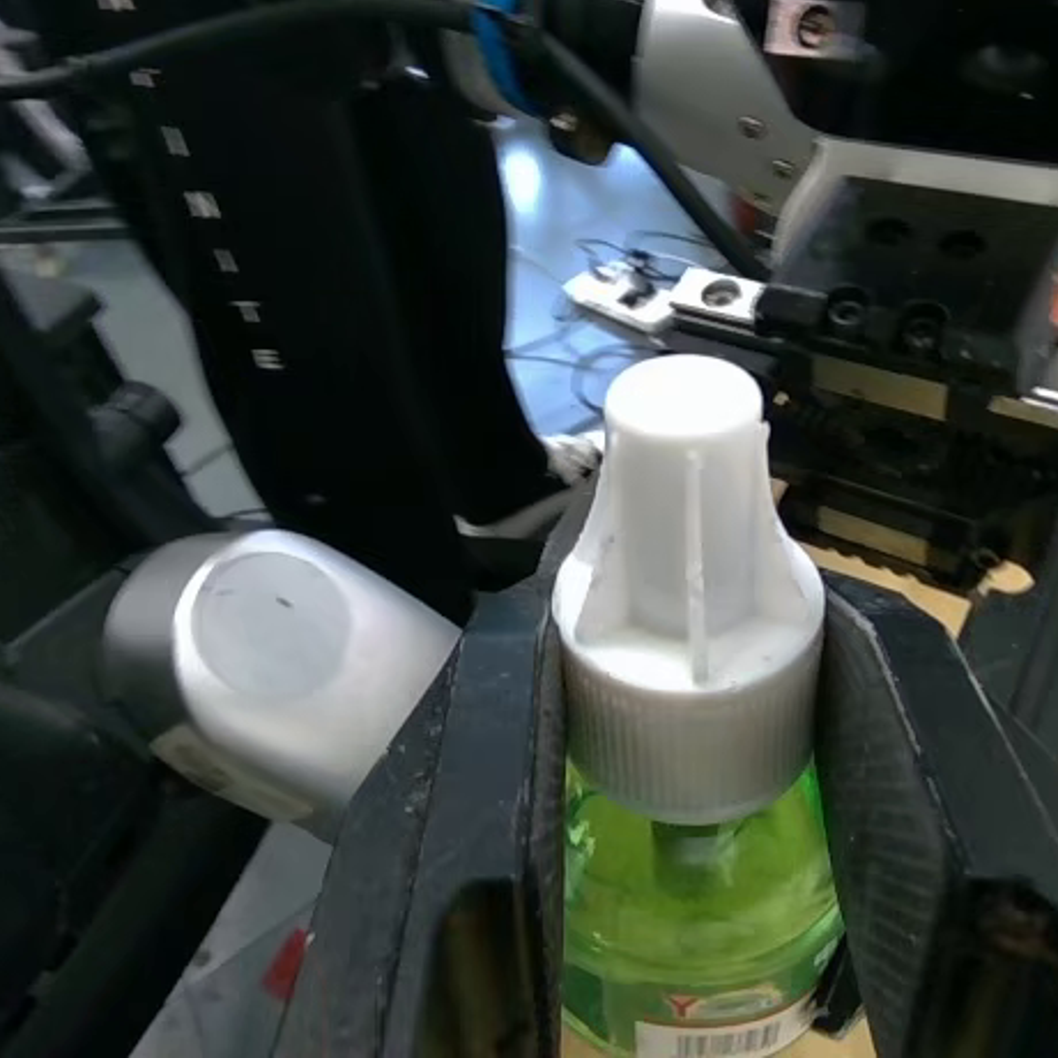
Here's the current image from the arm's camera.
**Do you know how wide the white ribbed cap is (mm)?**
26 mm.

**Distance of the green liquid bottle at 702,930 from the lens (mm)?**
94 mm.

**What's the real length of the white ribbed cap, longest dimension (mm)?**
45 mm.

**Compute the depth of the white ribbed cap in camera coordinates. Use mm.**
79 mm.

